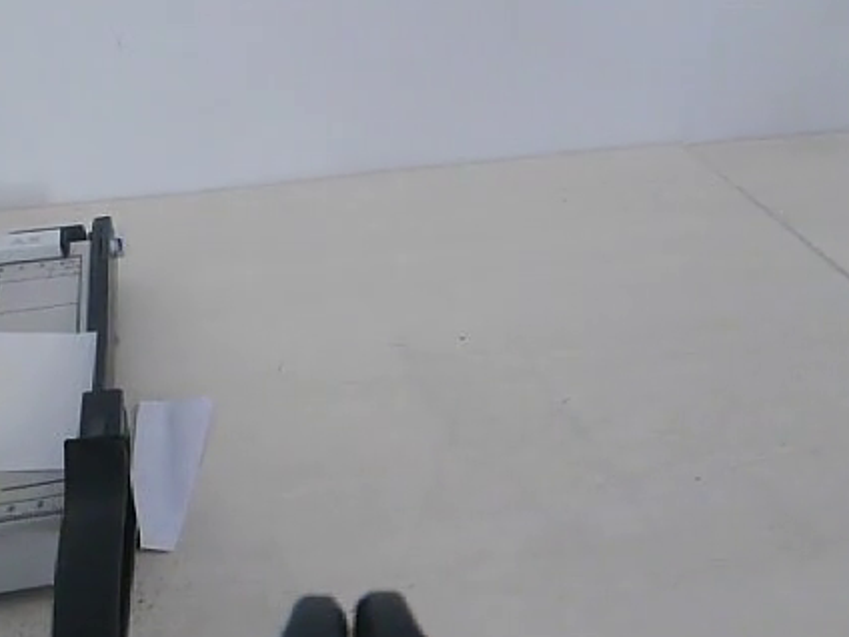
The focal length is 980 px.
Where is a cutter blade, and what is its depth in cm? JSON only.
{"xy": [97, 523], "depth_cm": 29.9}
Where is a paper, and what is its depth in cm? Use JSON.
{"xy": [19, 397], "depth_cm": 40.6}
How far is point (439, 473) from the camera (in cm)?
41.1
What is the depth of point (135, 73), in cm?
60.1
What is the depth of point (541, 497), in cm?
39.7
